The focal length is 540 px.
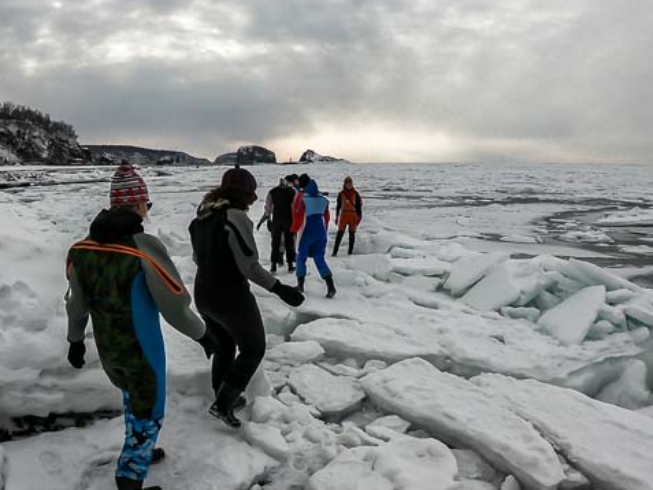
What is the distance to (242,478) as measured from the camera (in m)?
3.28

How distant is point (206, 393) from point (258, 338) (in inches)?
35.3

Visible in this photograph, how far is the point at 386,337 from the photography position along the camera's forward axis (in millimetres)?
5703

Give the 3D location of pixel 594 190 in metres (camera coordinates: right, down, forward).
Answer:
(17.14, -3.62, 39.84)

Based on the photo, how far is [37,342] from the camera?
3833 millimetres

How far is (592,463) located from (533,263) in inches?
181

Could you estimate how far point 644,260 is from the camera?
41.4 feet

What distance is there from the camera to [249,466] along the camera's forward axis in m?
3.43

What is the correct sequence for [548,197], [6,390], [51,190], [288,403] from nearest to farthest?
[6,390] → [288,403] → [51,190] → [548,197]

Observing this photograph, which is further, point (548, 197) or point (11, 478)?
point (548, 197)

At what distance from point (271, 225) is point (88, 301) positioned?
20.9ft

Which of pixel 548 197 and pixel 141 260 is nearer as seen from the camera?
pixel 141 260

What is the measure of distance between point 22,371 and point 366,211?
18.7 meters

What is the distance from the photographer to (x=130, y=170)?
4.00 meters

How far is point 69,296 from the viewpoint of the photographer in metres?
2.90

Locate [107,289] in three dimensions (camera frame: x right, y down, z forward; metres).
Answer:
(-1.14, 0.23, 2.67)

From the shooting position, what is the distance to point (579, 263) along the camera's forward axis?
25.6 ft

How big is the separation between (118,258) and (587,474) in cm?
307

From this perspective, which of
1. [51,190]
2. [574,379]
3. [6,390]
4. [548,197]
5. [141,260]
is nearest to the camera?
[141,260]

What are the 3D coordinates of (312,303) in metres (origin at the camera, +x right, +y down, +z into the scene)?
(-0.22, 0.73, 6.94)

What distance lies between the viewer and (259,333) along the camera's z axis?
12.7 ft

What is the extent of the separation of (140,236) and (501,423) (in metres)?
2.80

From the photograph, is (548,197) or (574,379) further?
(548,197)
